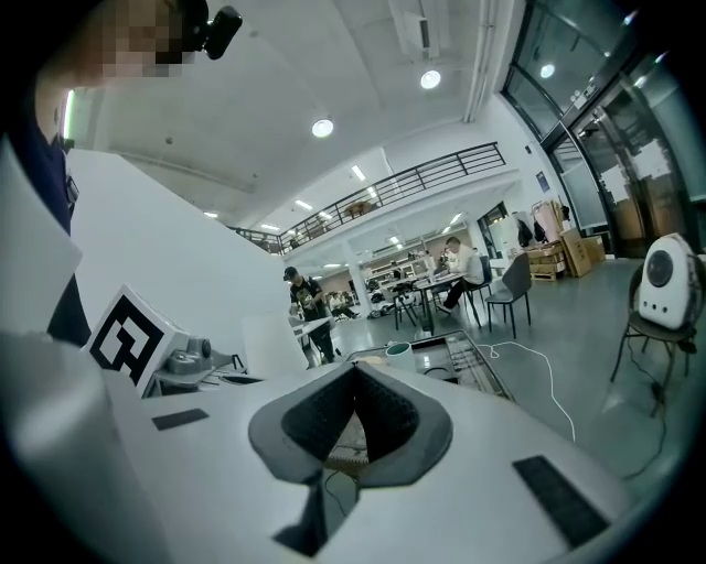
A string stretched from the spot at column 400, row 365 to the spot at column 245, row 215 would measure 8.15m.
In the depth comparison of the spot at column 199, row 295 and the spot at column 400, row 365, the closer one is the spot at column 400, row 365.
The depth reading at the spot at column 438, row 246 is 7.29m.
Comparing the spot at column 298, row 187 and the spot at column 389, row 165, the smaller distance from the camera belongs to the spot at column 389, row 165.
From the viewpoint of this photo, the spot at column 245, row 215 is 6.23m away.
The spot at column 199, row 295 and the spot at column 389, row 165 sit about 5.72m from each other.
